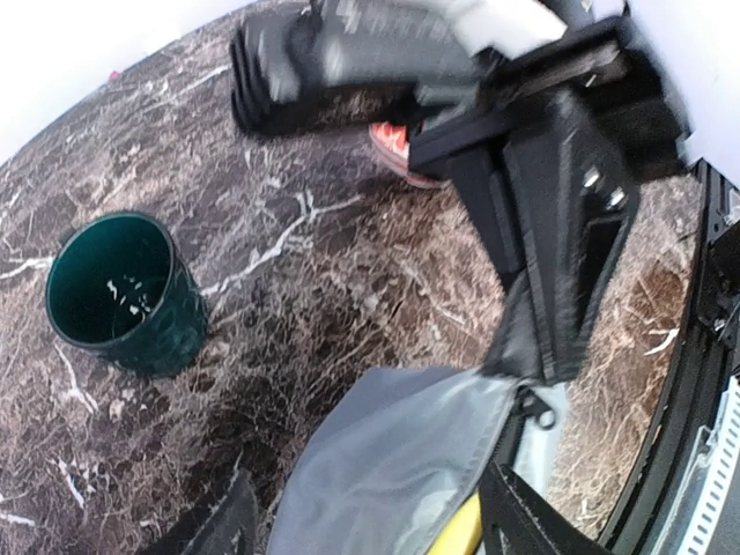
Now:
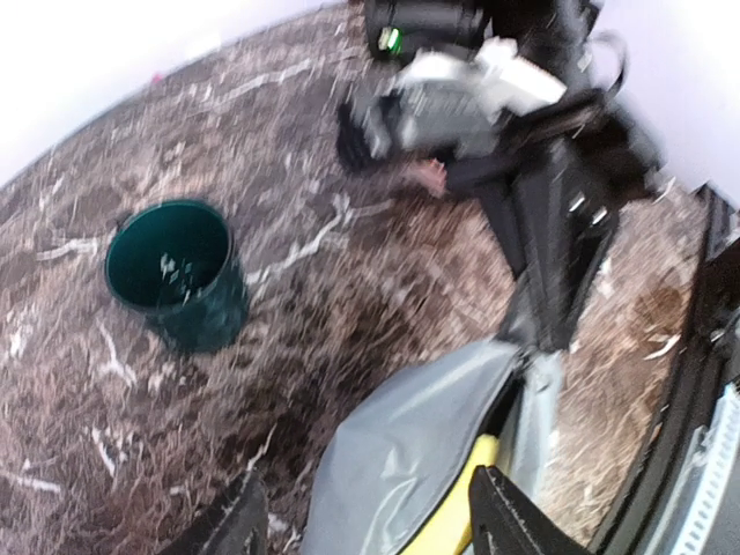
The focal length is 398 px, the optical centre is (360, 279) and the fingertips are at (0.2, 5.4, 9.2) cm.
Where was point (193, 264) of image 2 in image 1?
[142, 281]
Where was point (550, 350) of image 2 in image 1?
[554, 384]
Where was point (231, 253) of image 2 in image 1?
[174, 270]
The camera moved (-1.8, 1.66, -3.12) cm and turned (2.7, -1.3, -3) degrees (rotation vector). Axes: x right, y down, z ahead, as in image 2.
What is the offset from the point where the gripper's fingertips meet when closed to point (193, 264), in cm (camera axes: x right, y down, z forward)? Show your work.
Same point in image 1: (142, 281)
Lens distortion: too large to triangulate
Depth ≈ 29.3 cm
Right of the camera ≈ -13.1 cm
Down from the camera ≈ -1.2 cm
Offset = (right, down, depth) - fingertips = (-13.1, -1.2, 29.3) - (0.2, 5.4, 9.2) = (-13.3, -6.6, 20.1) cm
Between the fingers? no
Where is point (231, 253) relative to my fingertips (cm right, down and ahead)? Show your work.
Same point in image 1: (174, 270)
Lens distortion: too large to triangulate
Depth ≈ 23.0 cm
Right of the camera ≈ -7.7 cm
Down from the camera ≈ -1.5 cm
Offset = (right, down, depth) - fingertips = (-7.7, -1.5, 23.0) - (0.2, 5.4, 9.2) = (-7.9, -6.9, 13.8) cm
Between the fingers? no
